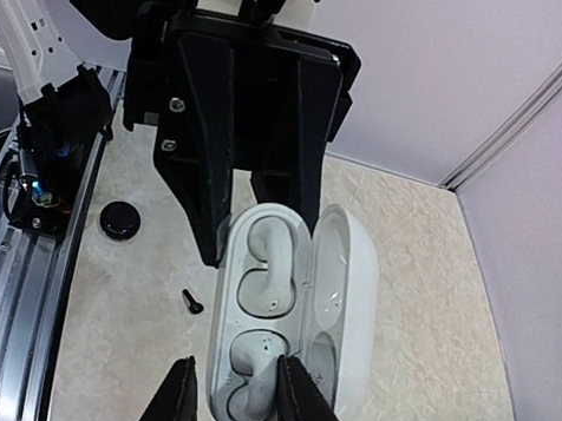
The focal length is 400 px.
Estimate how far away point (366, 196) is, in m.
0.670
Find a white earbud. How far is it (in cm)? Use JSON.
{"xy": [266, 290], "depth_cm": 10.0}
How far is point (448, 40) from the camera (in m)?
0.559
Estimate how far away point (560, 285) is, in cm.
50.4
